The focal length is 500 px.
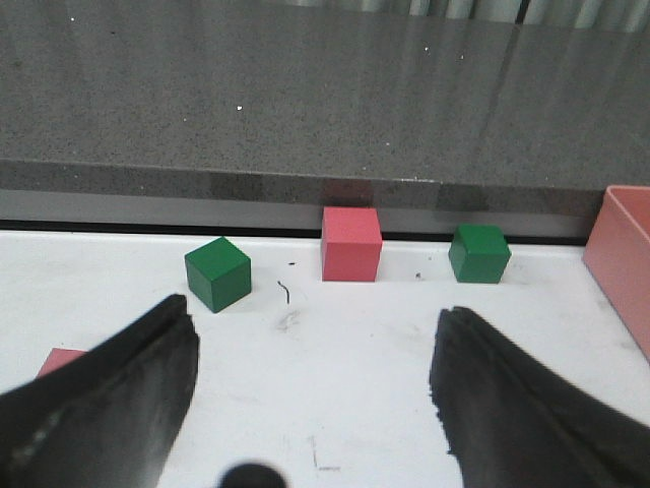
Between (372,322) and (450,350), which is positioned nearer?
(450,350)

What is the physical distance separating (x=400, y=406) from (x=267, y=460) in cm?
12.3

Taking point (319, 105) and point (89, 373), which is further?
point (319, 105)

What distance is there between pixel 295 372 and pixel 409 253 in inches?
8.32

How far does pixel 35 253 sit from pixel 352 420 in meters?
0.388

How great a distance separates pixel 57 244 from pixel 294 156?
0.931ft

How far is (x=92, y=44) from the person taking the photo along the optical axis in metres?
0.772

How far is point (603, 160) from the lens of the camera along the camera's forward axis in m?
0.620

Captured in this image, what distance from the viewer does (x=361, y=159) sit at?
575mm

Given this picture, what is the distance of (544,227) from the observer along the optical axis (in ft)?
1.985

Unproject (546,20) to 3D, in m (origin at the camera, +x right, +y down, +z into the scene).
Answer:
(0.468, -0.424, 1.064)

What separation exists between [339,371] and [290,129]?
0.300 m

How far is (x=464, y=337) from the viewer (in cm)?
10.1

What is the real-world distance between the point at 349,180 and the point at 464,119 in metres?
0.225

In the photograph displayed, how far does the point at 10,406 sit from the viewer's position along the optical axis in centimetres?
6.8

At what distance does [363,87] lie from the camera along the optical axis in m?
0.728

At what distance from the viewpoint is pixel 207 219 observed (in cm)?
58.5

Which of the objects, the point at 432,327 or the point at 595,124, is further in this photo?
the point at 595,124

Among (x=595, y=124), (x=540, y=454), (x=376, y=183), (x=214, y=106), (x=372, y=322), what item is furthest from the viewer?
(x=595, y=124)

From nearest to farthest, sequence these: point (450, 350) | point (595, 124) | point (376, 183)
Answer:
1. point (450, 350)
2. point (376, 183)
3. point (595, 124)

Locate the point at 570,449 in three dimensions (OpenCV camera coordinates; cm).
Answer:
(3.4, 3.2, 7.0)

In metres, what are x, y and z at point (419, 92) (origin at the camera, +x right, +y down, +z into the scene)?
(0.138, -0.189, 0.732)

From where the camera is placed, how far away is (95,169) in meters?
0.532
